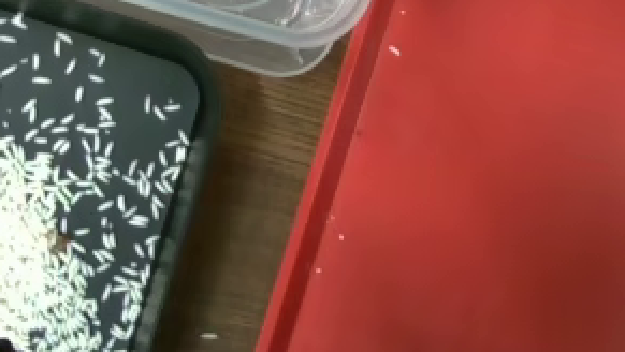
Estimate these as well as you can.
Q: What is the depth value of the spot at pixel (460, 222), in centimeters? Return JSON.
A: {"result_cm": 30.6}
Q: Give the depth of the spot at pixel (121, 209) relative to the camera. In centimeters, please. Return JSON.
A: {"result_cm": 29.1}
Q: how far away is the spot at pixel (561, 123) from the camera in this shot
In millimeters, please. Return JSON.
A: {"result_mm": 305}
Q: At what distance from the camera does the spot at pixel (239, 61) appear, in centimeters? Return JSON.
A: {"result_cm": 28.5}
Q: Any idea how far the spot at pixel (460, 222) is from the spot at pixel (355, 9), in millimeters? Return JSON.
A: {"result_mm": 142}
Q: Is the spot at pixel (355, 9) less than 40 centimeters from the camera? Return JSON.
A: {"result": true}
